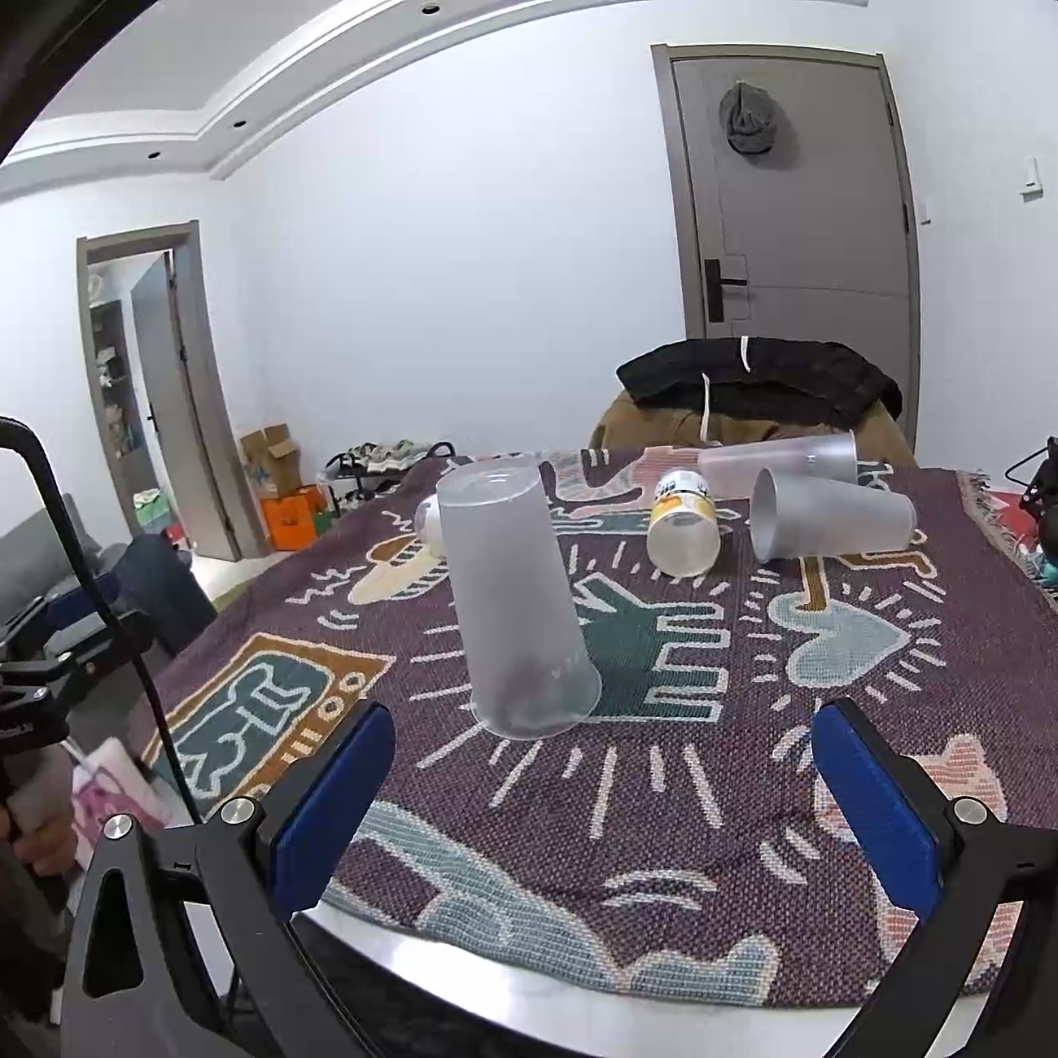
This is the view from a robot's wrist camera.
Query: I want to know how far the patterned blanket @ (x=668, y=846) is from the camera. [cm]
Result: 21.5 centimetres, roughly.
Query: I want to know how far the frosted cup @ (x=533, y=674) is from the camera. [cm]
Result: 27.6 centimetres, roughly.
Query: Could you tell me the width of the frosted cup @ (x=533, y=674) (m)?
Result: The frosted cup @ (x=533, y=674): about 0.066 metres.
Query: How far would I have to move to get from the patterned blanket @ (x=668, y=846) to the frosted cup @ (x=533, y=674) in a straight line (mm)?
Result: About 120 millimetres.
